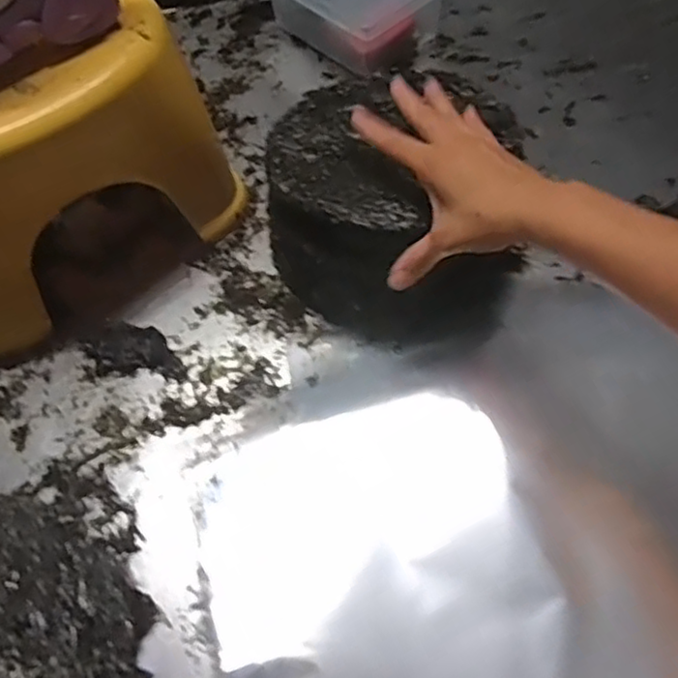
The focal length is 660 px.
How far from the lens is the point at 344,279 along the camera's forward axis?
52.6cm

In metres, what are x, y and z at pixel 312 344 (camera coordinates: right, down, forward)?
(-0.022, 0.004, 0.565)

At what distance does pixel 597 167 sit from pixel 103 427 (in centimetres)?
52.1

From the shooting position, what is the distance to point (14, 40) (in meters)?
0.47

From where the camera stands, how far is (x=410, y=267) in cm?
47.0

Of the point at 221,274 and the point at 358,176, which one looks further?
the point at 221,274

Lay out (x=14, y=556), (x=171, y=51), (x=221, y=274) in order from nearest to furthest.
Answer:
1. (x=14, y=556)
2. (x=171, y=51)
3. (x=221, y=274)

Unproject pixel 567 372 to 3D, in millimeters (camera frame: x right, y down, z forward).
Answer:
(184, 26, 539)

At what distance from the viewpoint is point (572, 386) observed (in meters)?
0.54

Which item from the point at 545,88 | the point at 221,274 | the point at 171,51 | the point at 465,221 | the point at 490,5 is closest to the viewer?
the point at 465,221

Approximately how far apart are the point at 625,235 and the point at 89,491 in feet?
1.36

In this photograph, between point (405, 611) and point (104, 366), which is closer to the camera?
point (405, 611)

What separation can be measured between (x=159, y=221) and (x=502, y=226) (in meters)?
0.38

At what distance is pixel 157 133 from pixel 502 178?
28.9 centimetres

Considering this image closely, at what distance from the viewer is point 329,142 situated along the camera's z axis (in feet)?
1.79

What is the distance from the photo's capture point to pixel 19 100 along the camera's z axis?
47.1 centimetres

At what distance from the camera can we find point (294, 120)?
22.26 inches

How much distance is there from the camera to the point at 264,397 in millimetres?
544

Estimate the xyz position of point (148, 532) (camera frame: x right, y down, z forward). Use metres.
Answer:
(-0.140, 0.142, 0.494)

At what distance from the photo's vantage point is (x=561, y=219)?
0.39 m

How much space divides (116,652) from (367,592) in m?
0.17

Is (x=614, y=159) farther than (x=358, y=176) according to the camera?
Yes

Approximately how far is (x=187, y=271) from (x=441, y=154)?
0.28m
